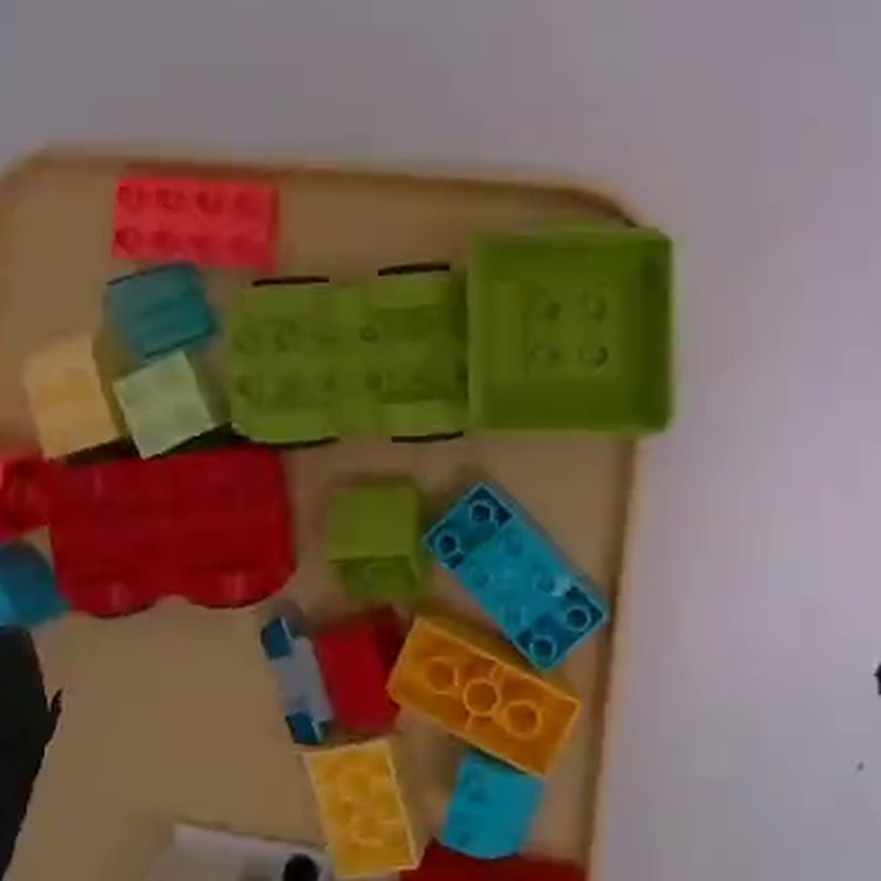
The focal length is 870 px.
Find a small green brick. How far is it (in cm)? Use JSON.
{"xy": [374, 541], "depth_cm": 30.3}
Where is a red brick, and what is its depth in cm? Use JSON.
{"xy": [196, 223], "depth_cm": 32.9}
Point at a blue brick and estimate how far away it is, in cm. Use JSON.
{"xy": [515, 575], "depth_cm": 30.3}
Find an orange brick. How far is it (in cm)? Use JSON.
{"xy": [486, 690], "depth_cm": 30.4}
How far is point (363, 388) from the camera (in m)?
0.31
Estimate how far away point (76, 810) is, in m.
0.36
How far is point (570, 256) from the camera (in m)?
0.28
